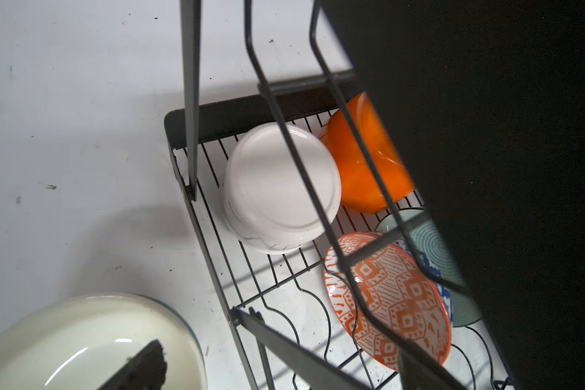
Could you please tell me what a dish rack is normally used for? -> It is normally used for holding dishes while they dry.
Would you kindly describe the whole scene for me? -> A dark metal rack stands on a white surface marked with a few small specks, and it holds an upside-down white piece, a bright orange item, a patterned orange and white dish and a bluish-green dish. A glossy cream dish sits outside the rack at the lower left. A large black shape covers much of the right side of the view.
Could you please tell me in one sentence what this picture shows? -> The picture shows a dark wire dish rack holding several pieces of crockery on a white surface, with a pale bowl-like dish beside it.
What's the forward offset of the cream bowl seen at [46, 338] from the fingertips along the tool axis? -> 0.029 meters
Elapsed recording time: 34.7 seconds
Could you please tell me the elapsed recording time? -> The elapsed recording time is 34.7 seconds.
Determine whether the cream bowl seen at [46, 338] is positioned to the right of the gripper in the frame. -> no
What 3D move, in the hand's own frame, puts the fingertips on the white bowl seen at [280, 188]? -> right by 0.002 meters, up by 0.014 meters, forward by 0.124 meters
